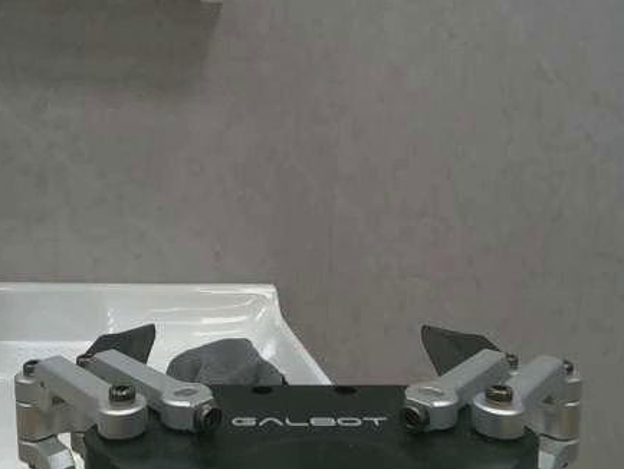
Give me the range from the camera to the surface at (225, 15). 26.9 inches
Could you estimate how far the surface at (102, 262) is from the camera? 27.0 inches
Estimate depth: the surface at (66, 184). 26.0 inches
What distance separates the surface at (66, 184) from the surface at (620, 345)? 33.5 inches
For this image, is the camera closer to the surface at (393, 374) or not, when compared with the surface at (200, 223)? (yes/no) no
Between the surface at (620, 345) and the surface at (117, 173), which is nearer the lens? the surface at (117, 173)
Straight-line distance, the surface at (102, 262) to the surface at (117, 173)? 4.5 inches
